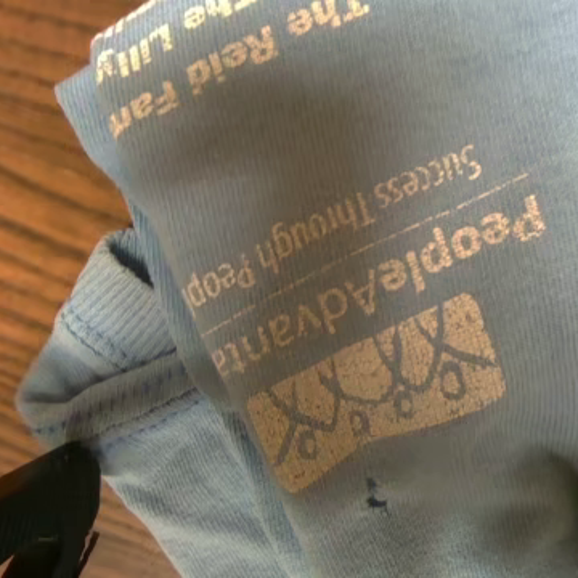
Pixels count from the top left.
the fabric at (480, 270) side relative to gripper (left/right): Right.
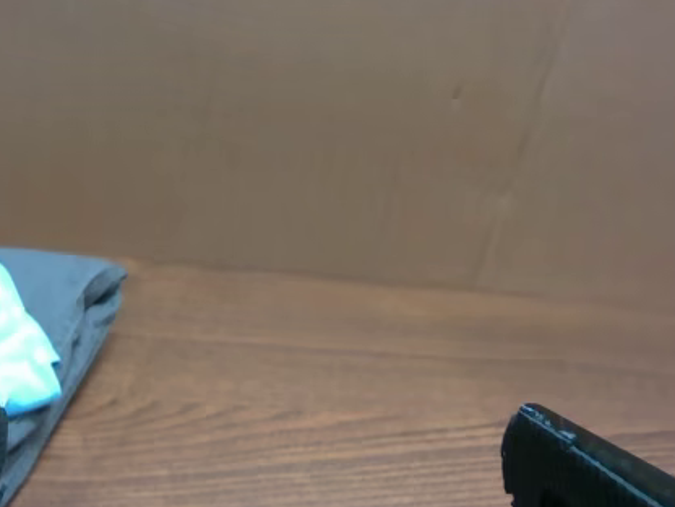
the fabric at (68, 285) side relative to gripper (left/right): Left.
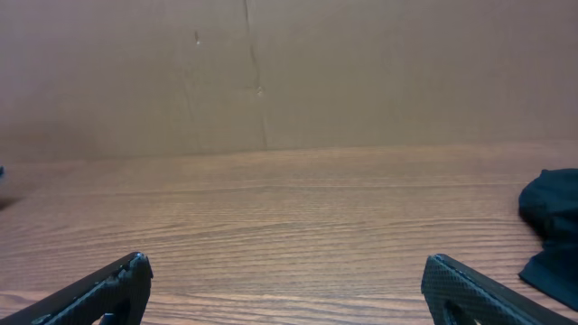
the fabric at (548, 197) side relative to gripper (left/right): Right.
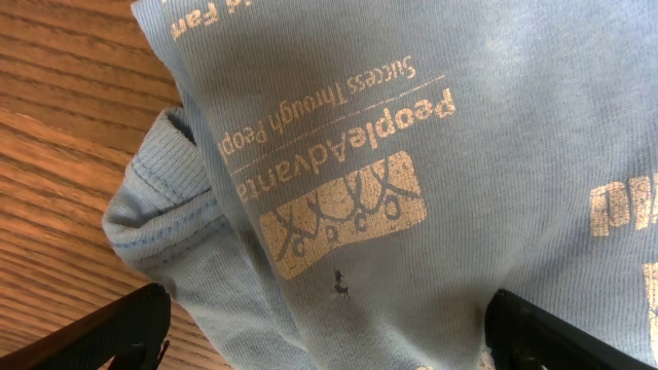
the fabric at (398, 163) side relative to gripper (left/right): Right.
